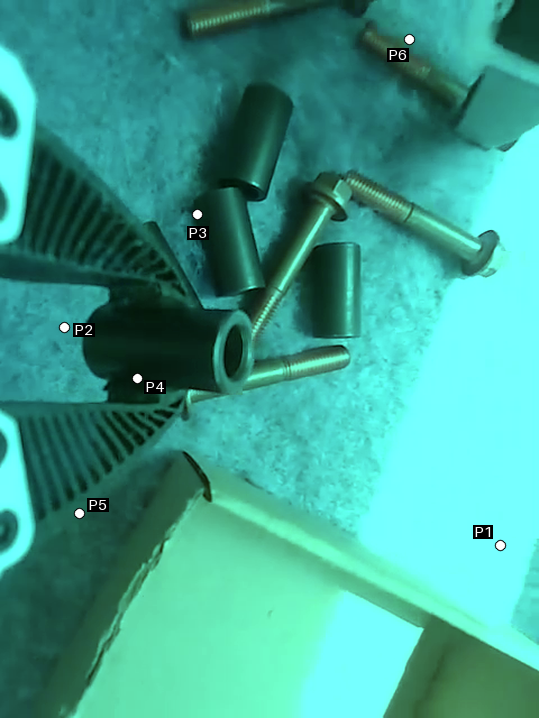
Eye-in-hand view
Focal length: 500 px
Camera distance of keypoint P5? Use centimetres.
8.8

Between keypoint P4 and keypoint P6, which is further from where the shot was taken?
keypoint P6

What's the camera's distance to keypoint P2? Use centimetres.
16.7

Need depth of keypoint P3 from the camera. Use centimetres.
17.3

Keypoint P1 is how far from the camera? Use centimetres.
23.4

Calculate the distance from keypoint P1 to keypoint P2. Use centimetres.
20.9

